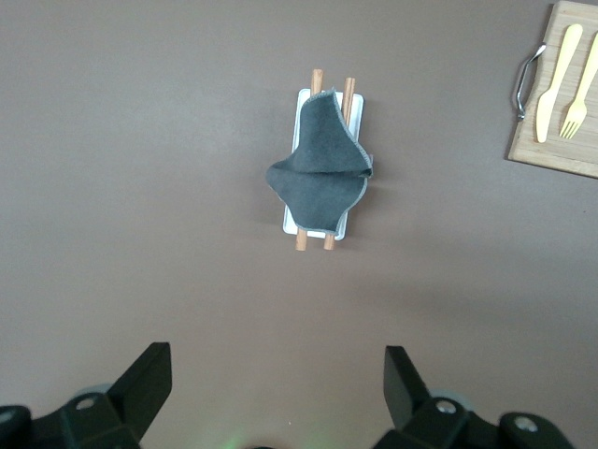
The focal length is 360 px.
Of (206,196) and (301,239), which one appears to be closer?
(301,239)

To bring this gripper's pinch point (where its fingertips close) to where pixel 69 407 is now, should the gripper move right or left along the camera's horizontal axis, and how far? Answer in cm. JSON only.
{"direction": "left", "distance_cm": 7.0}

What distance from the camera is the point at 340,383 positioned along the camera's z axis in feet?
2.194

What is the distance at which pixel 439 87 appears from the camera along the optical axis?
582mm

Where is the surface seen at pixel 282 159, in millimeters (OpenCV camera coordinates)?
(-33, -117, 617)

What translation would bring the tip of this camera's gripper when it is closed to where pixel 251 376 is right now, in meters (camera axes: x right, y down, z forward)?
(-0.084, 0.216, 0.516)

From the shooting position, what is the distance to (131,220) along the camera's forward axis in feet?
2.143

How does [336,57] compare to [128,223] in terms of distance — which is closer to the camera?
[336,57]

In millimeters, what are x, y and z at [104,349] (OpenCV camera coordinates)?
(-383, 234, 695)

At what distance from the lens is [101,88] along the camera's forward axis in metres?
0.623

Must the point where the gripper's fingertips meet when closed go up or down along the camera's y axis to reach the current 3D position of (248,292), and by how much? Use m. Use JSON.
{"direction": "down", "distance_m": 0.053}

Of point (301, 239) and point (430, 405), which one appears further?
point (301, 239)

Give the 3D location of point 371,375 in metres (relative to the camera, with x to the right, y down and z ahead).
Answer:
(0.127, 0.269, 0.662)

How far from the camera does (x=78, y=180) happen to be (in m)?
0.649

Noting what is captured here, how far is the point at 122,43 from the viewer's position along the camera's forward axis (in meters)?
0.609

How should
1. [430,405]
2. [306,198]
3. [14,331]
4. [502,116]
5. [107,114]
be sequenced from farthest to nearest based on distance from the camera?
1. [14,331]
2. [107,114]
3. [502,116]
4. [306,198]
5. [430,405]

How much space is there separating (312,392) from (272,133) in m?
0.477

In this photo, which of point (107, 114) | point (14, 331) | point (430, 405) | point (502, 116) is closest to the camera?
point (430, 405)

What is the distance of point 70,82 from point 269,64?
351mm

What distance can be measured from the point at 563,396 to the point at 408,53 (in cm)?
65.2

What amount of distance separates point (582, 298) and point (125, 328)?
82.1cm

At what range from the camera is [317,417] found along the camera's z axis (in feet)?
2.239

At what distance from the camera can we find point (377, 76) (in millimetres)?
587

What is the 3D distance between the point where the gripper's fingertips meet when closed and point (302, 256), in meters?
0.476

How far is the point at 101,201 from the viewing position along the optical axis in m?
0.652

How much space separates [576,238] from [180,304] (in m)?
0.697

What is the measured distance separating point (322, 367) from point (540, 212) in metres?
0.461
